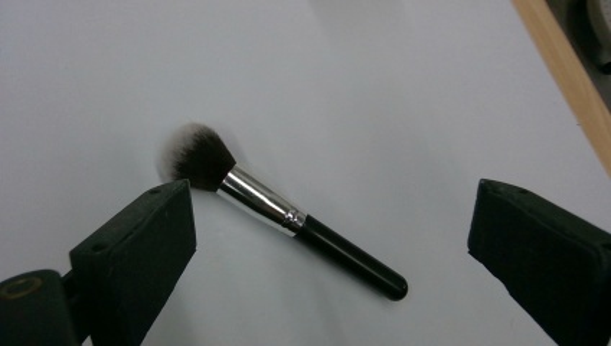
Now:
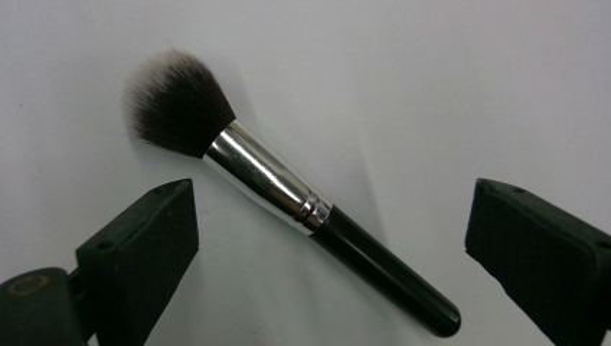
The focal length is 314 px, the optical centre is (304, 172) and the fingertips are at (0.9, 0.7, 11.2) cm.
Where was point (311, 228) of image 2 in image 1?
[295, 230]
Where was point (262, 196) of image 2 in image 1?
[259, 212]
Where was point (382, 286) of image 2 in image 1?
[348, 266]
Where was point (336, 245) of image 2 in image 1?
[313, 241]
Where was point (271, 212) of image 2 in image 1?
[265, 223]
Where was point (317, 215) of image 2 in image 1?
[297, 221]
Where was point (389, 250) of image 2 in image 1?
[349, 241]
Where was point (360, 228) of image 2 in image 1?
[329, 227]
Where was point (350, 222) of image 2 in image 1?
[321, 225]
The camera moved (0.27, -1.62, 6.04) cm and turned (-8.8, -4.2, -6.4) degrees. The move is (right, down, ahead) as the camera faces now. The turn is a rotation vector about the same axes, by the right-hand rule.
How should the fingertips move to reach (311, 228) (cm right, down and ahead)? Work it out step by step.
In image 1: (295, 230)
Lens distortion: small
Corrected for the turn = (295, 230) rotated by (8.8, 4.2, 6.4) degrees = (314, 181)
Shift in y = 181 - 228 = -47 px
Pixels from centre = 181 - 172 = 9 px
Depth = (focal length * move down - pixels from centre * move ahead) / shift = (314 * (-1.62) - 9 * 6.04) / (-47) = (-508.68 - 54.36) / (-47) = -563.04 / (-47) = 12.0 cm
Right of the camera = (x - centre x) * depth / focal length = (311 - 304) * 12.0 / 314 = 0.3 cm
Down from the camera = (y - centre y) * depth / focal length = (228 - 172) * 12.0 / 314 = 2.1 cm
From the fingertips = (right, down, depth) - fingertips = (0.3, 2.1, 12.0) - (0.9, 0.7, 11.2) = (-0.6, 1.4, 0.8) cm
Between the fingers? maybe
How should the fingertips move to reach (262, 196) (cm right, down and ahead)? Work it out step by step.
In image 1: (259, 212)
Lens distortion: small
Corrected for the turn = (259, 212) rotated by (8.8, 4.2, 6.4) degrees = (281, 160)
Shift in y = 160 - 196 = -36 px
Pixels from centre = 160 - 172 = -12 px
Depth = (focal length * move down - pixels from centre * move ahead) / shift = (314 * (-1.62) - (-12) * 6.04) / (-36) = (-508.68 - (-72.48)) / (-36) = -436.2 / (-36) = 12.1 cm
Right of the camera = (x - centre x) * depth / focal length = (262 - 304) * 12.1 / 314 = -1.6 cm
Down from the camera = (y - centre y) * depth / focal length = (196 - 172) * 12.1 / 314 = 0.9 cm
From the fingertips = (right, down, depth) - fingertips = (-1.6, 0.9, 12.1) - (0.9, 0.7, 11.2) = (-2.5, 0.2, 0.9) cm
Between the fingers? maybe
